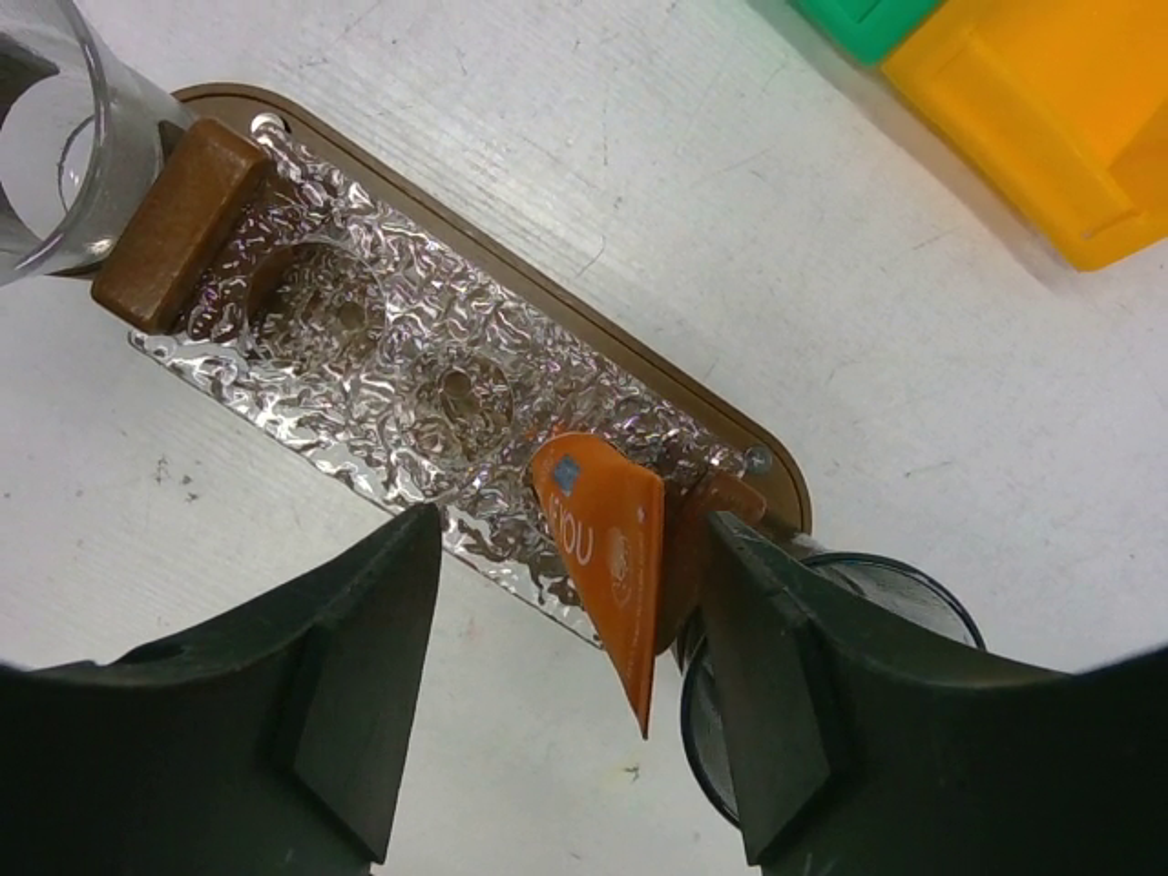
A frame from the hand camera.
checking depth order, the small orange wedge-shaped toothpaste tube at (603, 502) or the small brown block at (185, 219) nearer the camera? the small orange wedge-shaped toothpaste tube
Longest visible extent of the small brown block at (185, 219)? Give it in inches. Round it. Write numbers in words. two inches
